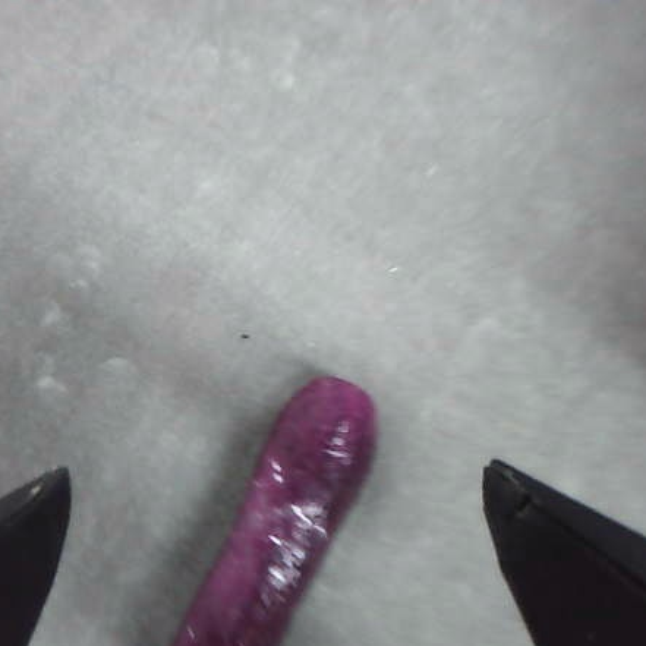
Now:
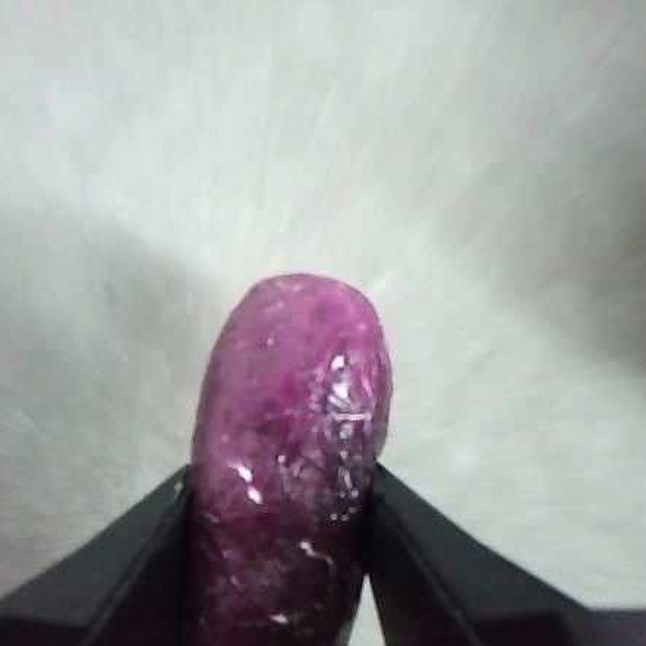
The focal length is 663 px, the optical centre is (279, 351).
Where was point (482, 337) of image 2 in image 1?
[584, 370]
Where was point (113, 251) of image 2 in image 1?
[245, 297]
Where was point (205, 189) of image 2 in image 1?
[324, 241]
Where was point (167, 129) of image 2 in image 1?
[291, 191]
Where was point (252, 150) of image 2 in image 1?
[365, 205]
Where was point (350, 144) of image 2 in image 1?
[454, 196]
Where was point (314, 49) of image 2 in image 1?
[420, 114]
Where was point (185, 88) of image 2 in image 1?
[306, 156]
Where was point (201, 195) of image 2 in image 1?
[320, 247]
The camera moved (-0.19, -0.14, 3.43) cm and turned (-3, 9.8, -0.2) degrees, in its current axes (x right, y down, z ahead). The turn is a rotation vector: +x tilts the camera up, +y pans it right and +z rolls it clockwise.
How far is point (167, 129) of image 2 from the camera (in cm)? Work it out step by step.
In image 1: (291, 191)
Lens distortion: small
With the camera's turn undone = (291, 191) rotated by (3, -9.8, 0.2) degrees = (177, 151)
Shift in y = 151 - 129 = 22 px
Pixels from centre = 151 - 351 = -200 px
Depth = (focal length × move down - pixels from centre × move ahead) / shift = (663 × (-0.14) - (-200) × 3.43) / 22 = (-92.82 - (-686)) / 22 = 593.18 / 22 = 27.0 cm
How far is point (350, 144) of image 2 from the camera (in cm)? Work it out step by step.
In image 1: (454, 196)
Lens distortion: small
With the camera's turn undone = (454, 196) rotated by (3, -9.8, 0.2) degrees = (339, 164)
Shift in y = 164 - 144 = 20 px
Pixels from centre = 164 - 351 = -187 px
Depth = (focal length × move down - pixels from centre × move ahead) / shift = (663 × (-0.14) - (-187) × 3.43) / 20 = (-92.82 - (-641.41)) / 20 = 548.59 / 20 = 27.4 cm
